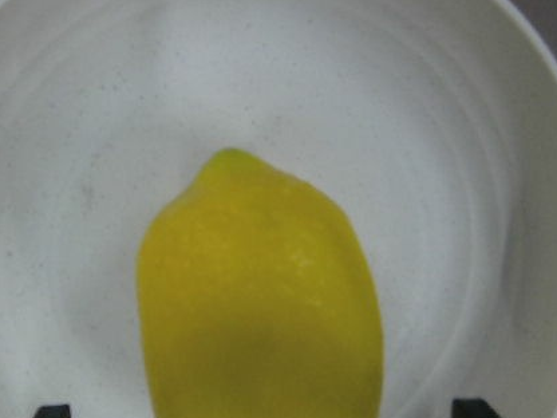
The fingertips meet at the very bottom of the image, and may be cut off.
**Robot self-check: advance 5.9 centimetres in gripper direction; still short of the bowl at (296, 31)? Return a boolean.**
false

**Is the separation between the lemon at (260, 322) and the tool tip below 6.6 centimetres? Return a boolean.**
true

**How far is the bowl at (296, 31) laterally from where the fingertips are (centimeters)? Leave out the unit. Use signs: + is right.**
+1.2

